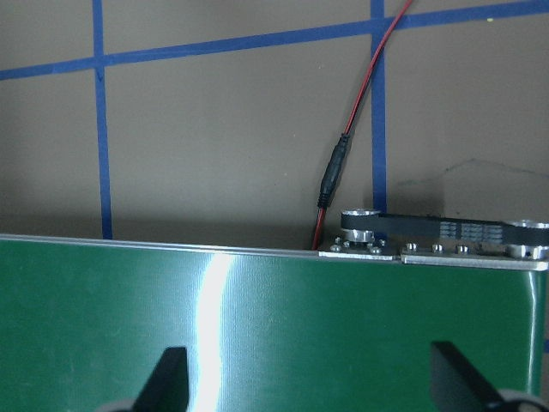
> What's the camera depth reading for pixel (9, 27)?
37.3 centimetres.
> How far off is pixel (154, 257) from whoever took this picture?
27.4 centimetres.
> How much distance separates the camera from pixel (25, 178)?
37.9 centimetres.
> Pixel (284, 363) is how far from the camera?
25.7 centimetres.
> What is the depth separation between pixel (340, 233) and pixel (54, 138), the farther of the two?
6.0 centimetres.
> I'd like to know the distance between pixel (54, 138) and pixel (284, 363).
29.1 centimetres.
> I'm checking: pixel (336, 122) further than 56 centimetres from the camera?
No.
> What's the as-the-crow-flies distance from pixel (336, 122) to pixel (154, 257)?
16.7 centimetres.
